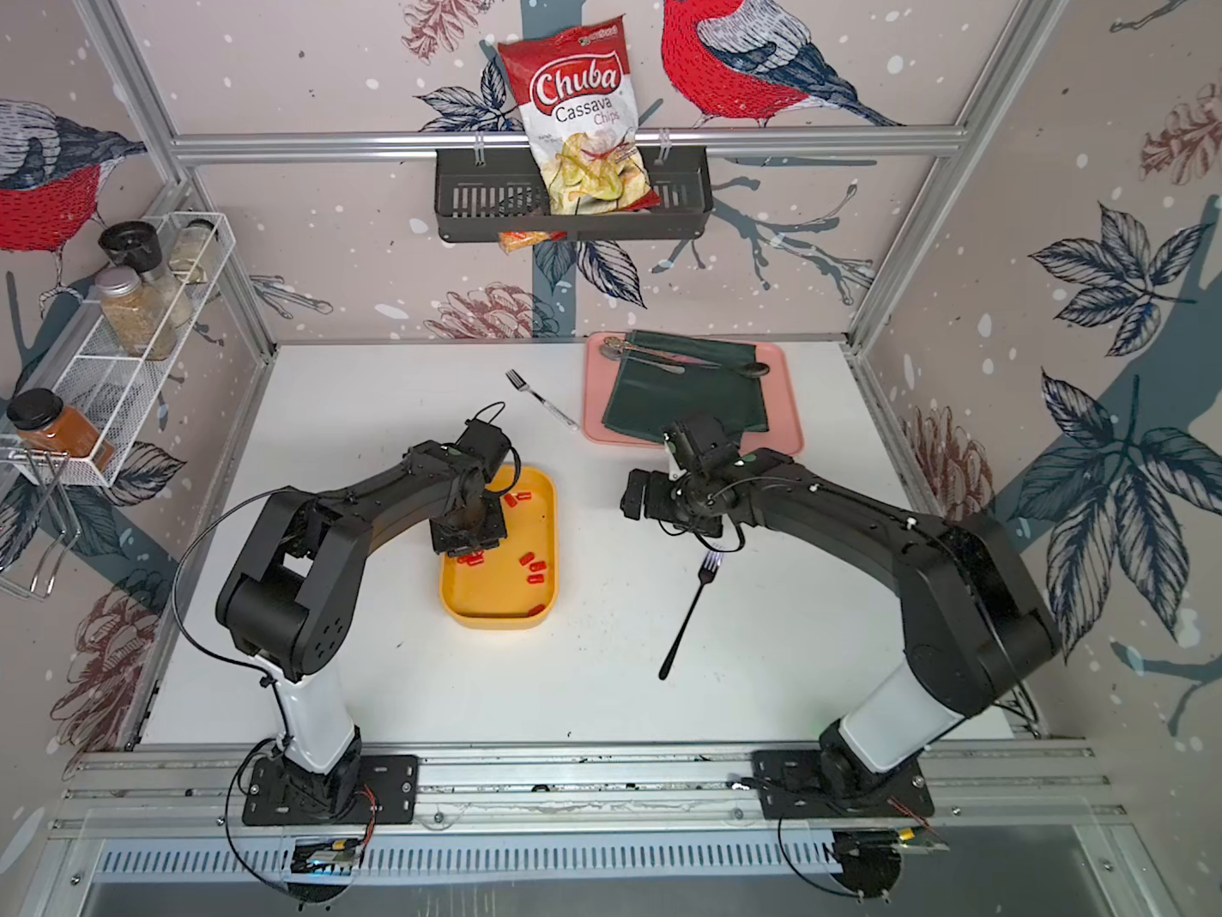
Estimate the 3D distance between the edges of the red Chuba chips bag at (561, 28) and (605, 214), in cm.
25.0
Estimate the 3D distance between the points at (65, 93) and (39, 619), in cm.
62.7
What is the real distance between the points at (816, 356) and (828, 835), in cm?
78.7
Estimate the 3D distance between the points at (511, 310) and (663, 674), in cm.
70.5
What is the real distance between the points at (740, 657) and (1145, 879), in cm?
46.6
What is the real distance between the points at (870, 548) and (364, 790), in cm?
63.1
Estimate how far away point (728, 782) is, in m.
0.77
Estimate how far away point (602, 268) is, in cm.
117.8
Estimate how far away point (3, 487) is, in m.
0.63
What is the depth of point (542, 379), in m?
1.18
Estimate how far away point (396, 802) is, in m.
0.73
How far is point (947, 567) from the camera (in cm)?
46.3
